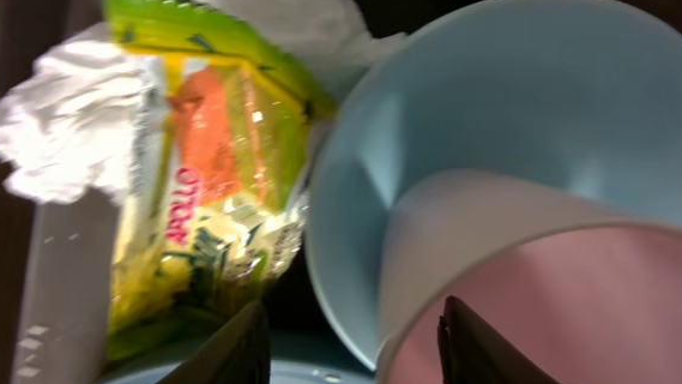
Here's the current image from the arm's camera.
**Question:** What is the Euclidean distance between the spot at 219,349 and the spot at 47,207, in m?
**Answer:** Best guess: 0.130 meters.

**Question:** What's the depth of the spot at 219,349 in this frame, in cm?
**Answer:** It's roughly 6.9 centimeters from the lens.

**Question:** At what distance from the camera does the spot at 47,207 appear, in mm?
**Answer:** It's 155 millimeters away.

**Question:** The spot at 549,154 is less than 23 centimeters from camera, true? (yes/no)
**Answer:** yes

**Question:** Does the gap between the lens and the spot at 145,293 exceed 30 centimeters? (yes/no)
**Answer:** no

